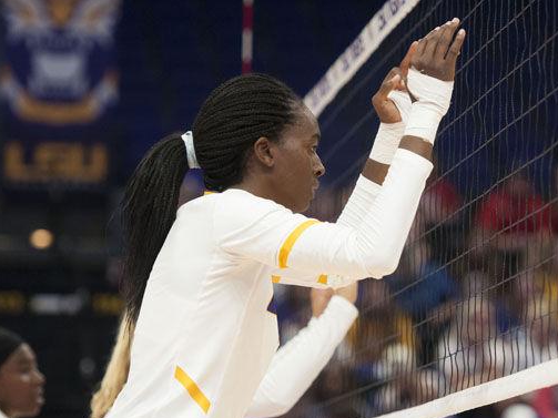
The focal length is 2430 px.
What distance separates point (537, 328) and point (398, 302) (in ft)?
5.09

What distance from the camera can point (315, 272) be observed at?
4.82 metres

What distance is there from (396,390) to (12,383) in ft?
4.47

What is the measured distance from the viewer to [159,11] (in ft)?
94.4

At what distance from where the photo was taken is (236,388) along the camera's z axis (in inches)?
202

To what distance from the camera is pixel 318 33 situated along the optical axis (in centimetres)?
2791

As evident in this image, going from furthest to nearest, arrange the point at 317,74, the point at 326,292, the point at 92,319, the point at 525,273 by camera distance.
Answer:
the point at 317,74
the point at 92,319
the point at 326,292
the point at 525,273

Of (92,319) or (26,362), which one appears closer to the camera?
(26,362)

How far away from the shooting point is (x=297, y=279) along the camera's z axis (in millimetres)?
5910

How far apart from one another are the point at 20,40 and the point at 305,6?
7.25 m

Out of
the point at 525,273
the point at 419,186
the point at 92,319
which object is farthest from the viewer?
the point at 92,319

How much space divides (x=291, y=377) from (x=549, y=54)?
1.25 m

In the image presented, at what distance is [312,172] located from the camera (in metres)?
5.29

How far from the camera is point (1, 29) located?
74.1 ft

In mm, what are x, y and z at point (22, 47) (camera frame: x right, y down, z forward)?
(-2309, -1459, 21935)

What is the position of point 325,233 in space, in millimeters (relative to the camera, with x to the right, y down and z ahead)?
(91, 48, 4744)

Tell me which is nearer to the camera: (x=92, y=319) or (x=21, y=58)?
(x=92, y=319)

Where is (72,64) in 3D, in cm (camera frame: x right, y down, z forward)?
(-186, -130, 2190)

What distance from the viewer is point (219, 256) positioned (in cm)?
500

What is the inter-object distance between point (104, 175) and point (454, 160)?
14959 millimetres

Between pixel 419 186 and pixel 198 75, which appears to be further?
pixel 198 75

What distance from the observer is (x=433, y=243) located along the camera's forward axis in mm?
7361

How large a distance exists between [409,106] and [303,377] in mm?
1628
